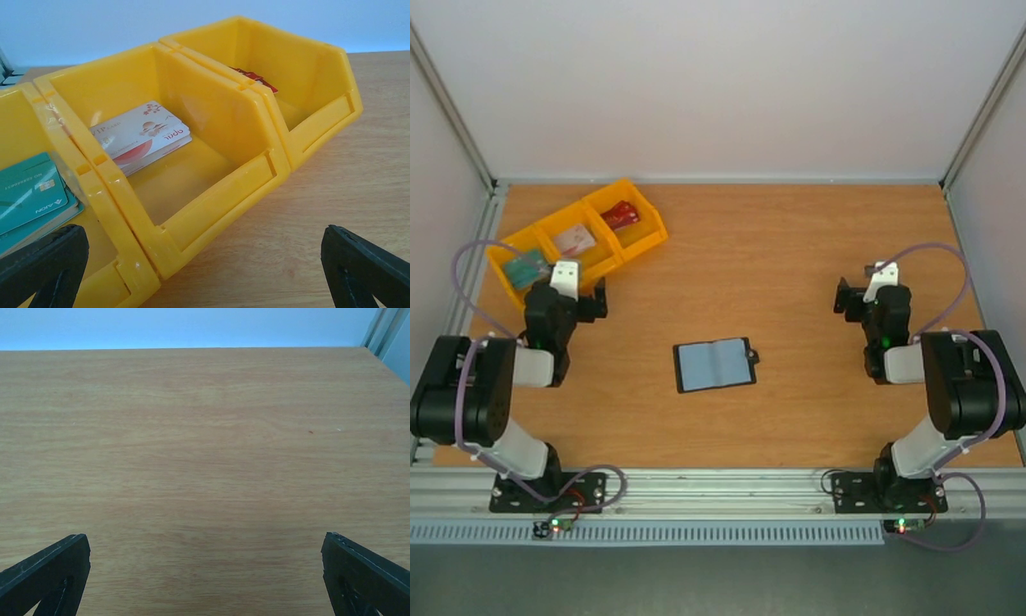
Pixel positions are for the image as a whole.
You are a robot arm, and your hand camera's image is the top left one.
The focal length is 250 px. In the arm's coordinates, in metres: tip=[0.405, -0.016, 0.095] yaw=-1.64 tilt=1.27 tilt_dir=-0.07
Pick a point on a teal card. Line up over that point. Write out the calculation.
Teal card: at (29, 193)
Where the gripper would land: (205, 307)
Error right in the image: about -0.137 m
Error up in the image: about 0.070 m
Image right, in the arm's axes = (cos(yaw), sin(yaw)) = (cos(-1.64), sin(-1.64)) = (-0.069, -0.998)
Image up, in the arm's axes = (-sin(yaw), cos(yaw)) = (0.998, -0.069)
Move = error right * image right + error up * image up = -0.137 * (-0.069, -0.998) + 0.070 * (0.998, -0.069) = (0.079, 0.132) m
New position = tip + move = (0.405, -0.016) + (0.079, 0.132) = (0.484, 0.116) m
Length of the move = sqrt(0.079^2 + 0.132^2) = 0.154 m
Lined up before moving (within 0.02 m)? 0.154 >= 0.02, so no
